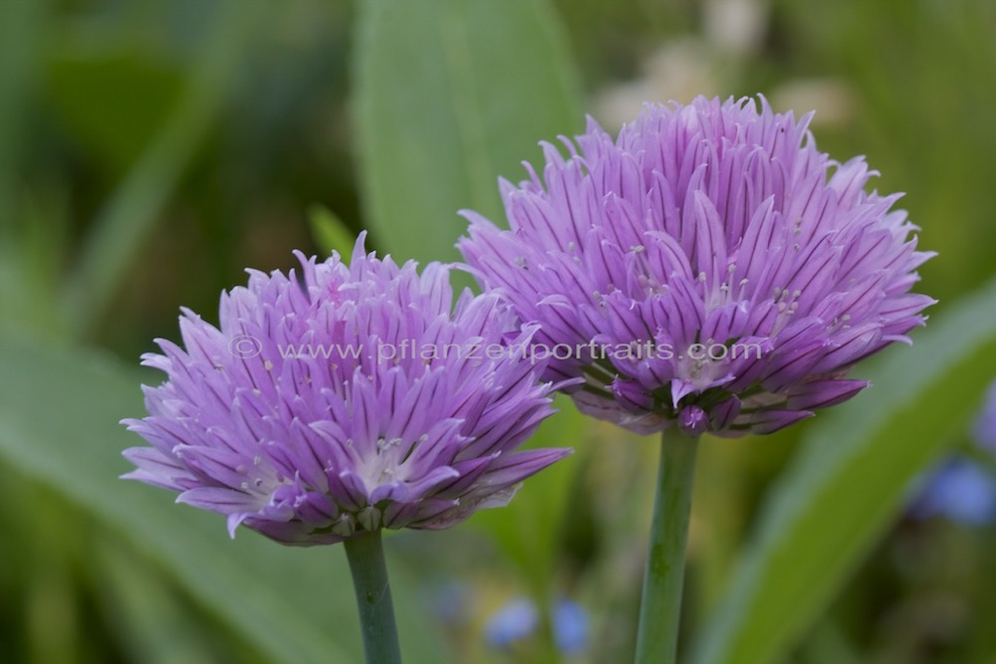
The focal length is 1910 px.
The depth of the purple flower globe located at x=701, y=269 is 0.14 meters.
In camera coordinates, the surface at x=391, y=425 has a depth of 0.14 meters.
The z-distance from the camera to the surface at x=565, y=305 is 0.14 meters.
The 3D distance between the surface at x=391, y=425 and the surface at x=534, y=399 comes to 0.01 meters.
Comparing how far the surface at x=65, y=438 and the surface at x=534, y=399 are from the camera, the farther is the surface at x=65, y=438.
